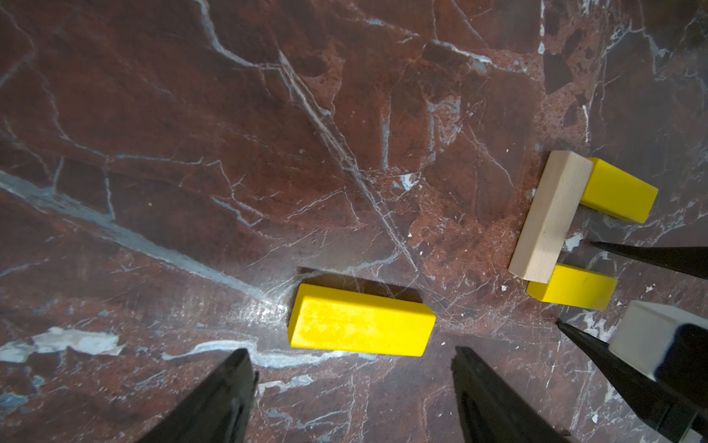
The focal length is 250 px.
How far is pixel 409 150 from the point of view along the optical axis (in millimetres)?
148

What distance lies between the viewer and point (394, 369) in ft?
0.598

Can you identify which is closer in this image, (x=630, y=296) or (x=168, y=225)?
(x=168, y=225)

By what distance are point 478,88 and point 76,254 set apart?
0.734 feet

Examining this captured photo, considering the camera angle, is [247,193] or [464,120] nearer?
[247,193]

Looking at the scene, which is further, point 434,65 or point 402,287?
point 402,287

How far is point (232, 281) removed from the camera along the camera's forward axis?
13.3cm

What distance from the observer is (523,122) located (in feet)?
0.555

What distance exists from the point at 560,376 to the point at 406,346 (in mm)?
217

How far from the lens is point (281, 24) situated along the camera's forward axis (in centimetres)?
11.4

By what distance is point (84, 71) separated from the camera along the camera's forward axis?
9.8 cm

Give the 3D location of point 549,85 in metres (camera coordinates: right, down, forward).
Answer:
(0.135, -0.086, 0.169)

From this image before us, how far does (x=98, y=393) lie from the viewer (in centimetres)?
12.4

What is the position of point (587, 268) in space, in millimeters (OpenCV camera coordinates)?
(218, 42, 230)

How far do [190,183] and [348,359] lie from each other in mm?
137

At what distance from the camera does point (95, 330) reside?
0.387 ft

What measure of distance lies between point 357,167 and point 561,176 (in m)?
0.146
